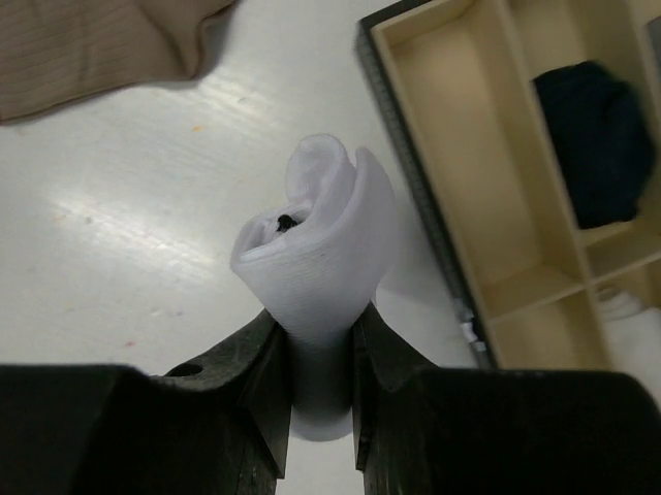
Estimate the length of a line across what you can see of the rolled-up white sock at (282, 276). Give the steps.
Real size ~ 3.7 cm
Edge pixels: (231, 263), (369, 300)
Size in the image = sqrt((369 - 231)**2 + (300 - 263)**2) = 143 px
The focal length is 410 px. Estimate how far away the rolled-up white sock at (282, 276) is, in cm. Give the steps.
Distance = focal length * real size / size in the image = 410 * 3.7 / 143 = 10.6 cm
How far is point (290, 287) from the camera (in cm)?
9.9
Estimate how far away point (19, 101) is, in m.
0.232
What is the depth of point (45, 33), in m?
0.226
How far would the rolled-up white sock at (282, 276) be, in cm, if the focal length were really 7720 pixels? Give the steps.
Distance = focal length * real size / size in the image = 7720 * 3.7 / 143 = 199.7 cm
